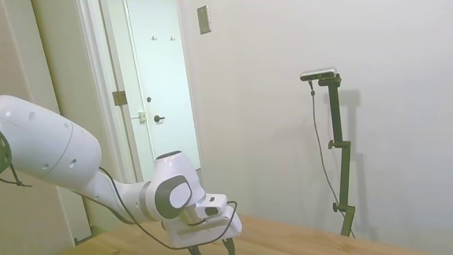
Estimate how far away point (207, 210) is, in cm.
75.2
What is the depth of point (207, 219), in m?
0.77
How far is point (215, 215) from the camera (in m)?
0.76
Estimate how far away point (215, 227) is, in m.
0.79
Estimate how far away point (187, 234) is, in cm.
81.3
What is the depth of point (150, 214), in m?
0.67
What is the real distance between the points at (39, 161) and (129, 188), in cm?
26.4
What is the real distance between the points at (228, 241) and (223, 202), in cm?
11.1
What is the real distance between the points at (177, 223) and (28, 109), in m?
0.45
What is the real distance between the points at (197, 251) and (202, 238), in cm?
5.5
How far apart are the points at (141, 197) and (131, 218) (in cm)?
7.1
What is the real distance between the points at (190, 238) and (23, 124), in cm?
49.0
